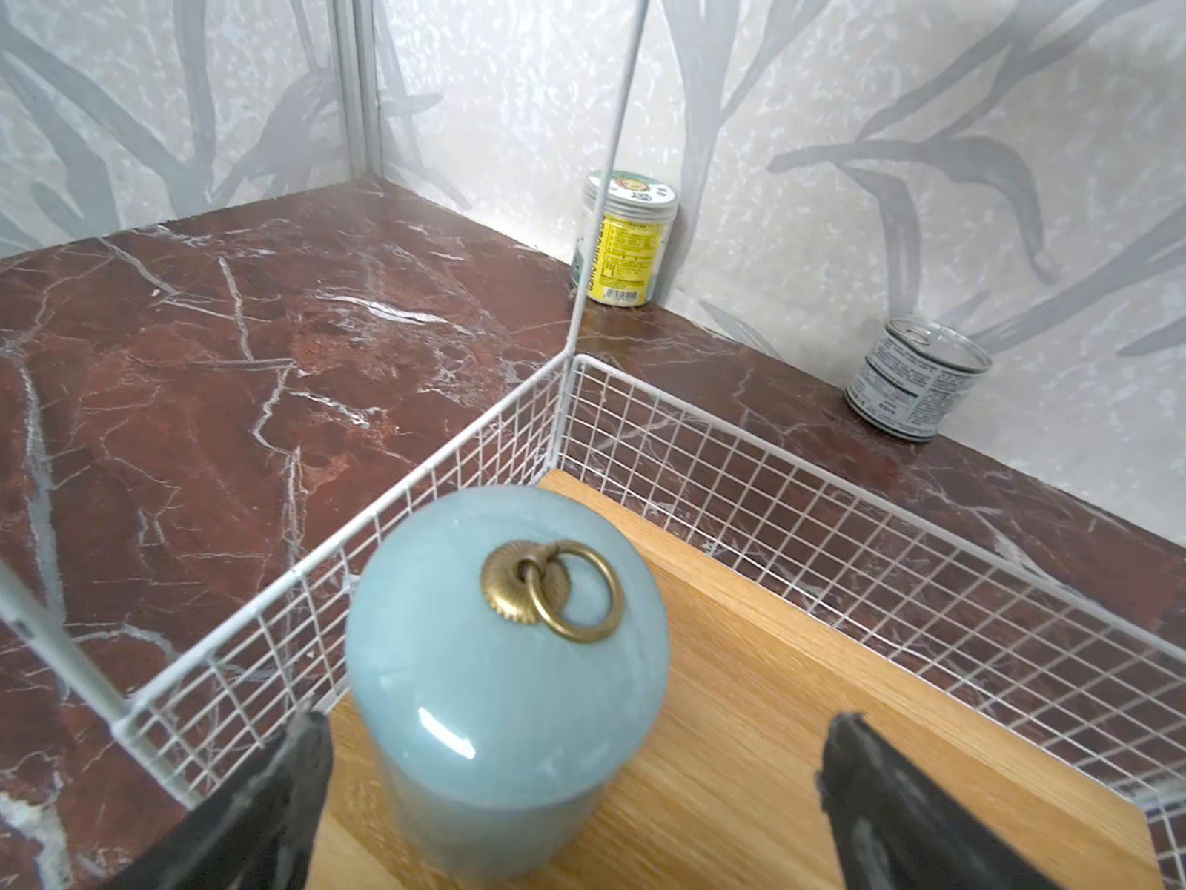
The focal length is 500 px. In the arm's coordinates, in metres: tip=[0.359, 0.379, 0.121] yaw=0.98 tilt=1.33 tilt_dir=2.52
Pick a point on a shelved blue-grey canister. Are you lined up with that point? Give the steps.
Shelved blue-grey canister: at (509, 635)
Spot straight below the gripper: (567, 766)
Gap right in the picture ≈ -0.014 m
Gap up in the picture ≈ 0.022 m
Picture right, in the arm's axes = (cos(yaw), sin(yaw)) = (cos(0.98), sin(0.98)) = (0.557, 0.830)
Picture up, in the arm's axes = (-sin(yaw), cos(yaw)) = (-0.830, 0.557)
Move = gap right * picture right + gap up * picture up = -0.014 * (0.557, 0.830) + 0.022 * (-0.830, 0.557) = (-0.026, 0.001) m
Goal = tip + move = (0.359, 0.379) + (-0.026, 0.001) = (0.333, 0.380) m
Length of the move = sqrt((-0.026)^2 + 0.001^2) = 0.026 m
Lined up (within 0.02 m)? 0.026 >= 0.02, so no
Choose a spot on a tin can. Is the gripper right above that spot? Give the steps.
Tin can: at (924, 363)
Spot straight below the gripper: (567, 766)
Gap right in the picture ≈ 0.255 m
Gap up in the picture ≈ 0.271 m
Picture right, in the arm's axes = (cos(yaw), sin(yaw)) = (cos(0.98), sin(0.98)) = (0.557, 0.830)
Picture up, in the arm's axes = (-sin(yaw), cos(yaw)) = (-0.830, 0.557)
Move = gap right * picture right + gap up * picture up = 0.255 * (0.557, 0.830) + 0.271 * (-0.830, 0.557) = (-0.083, 0.363) m
Goal = tip + move = (0.359, 0.379) + (-0.083, 0.363) = (0.276, 0.742) m
Length of the move = sqrt((-0.083)^2 + 0.363^2) = 0.372 m
Lined up (within 0.02 m)? 0.372 >= 0.02, so no
